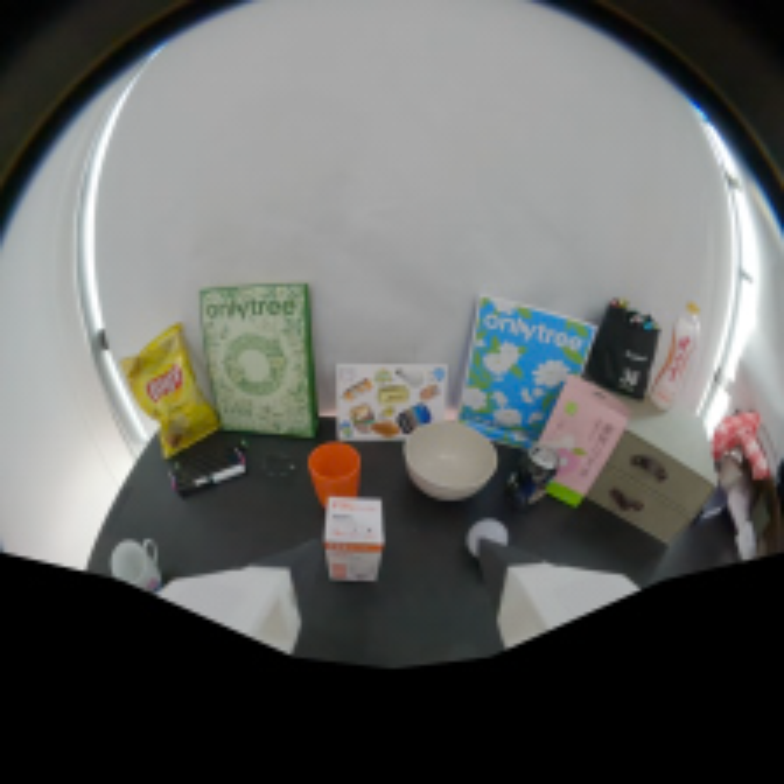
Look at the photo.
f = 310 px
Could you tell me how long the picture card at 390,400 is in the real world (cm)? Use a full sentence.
Along its longest axis, the picture card at 390,400 measures 20.9cm.
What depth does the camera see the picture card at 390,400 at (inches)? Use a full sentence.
The distance between the lens and the picture card at 390,400 is 22.7in.
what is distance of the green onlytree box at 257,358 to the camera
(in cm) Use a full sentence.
The camera sees the green onlytree box at 257,358 at a depth of 50.0cm.
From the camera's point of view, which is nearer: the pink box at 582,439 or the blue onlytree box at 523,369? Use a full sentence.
Of the pink box at 582,439 and the blue onlytree box at 523,369, the one in front from the camera's view is the pink box.
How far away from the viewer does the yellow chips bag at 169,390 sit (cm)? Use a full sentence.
The camera is separated from the yellow chips bag at 169,390 by 47.0cm.
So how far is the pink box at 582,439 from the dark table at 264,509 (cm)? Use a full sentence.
The distance from the pink box at 582,439 to the dark table at 264,509 is 53.3cm.
